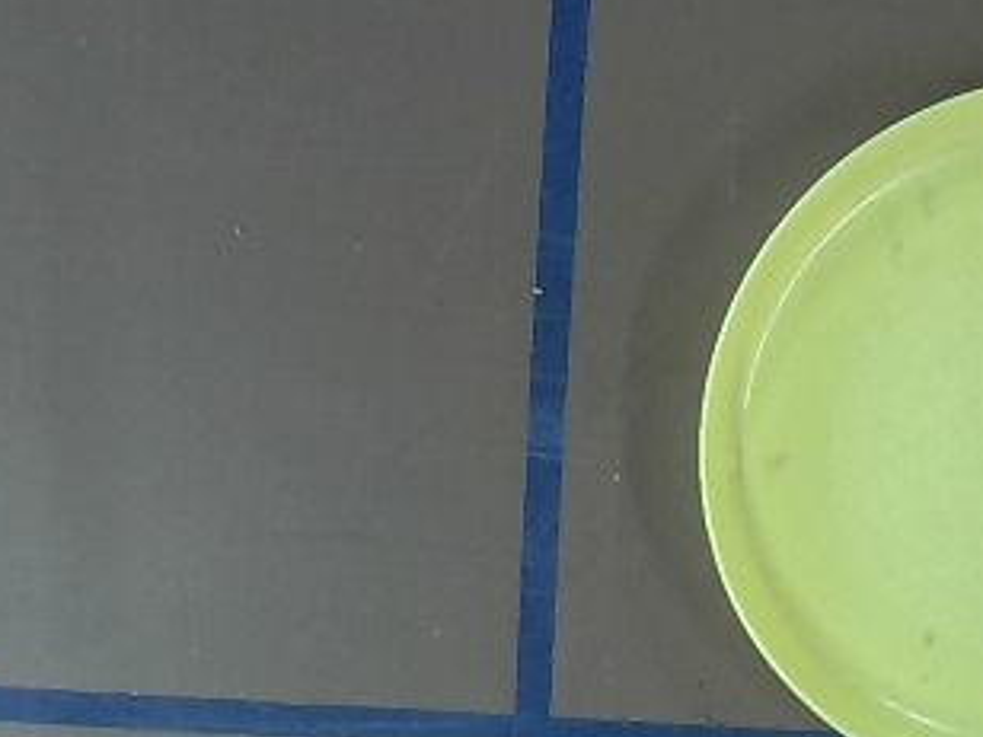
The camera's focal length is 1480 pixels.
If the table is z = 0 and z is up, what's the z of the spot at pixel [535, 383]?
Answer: 0.0 in.
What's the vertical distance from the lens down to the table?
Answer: 15.7 in.
